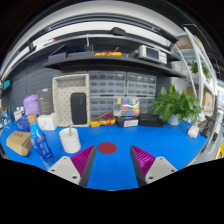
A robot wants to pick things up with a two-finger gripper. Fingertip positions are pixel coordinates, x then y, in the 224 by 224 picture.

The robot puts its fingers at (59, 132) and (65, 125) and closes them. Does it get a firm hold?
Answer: No

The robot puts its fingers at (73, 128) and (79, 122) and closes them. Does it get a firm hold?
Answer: No

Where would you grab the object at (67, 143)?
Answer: [[59, 135], [77, 132]]

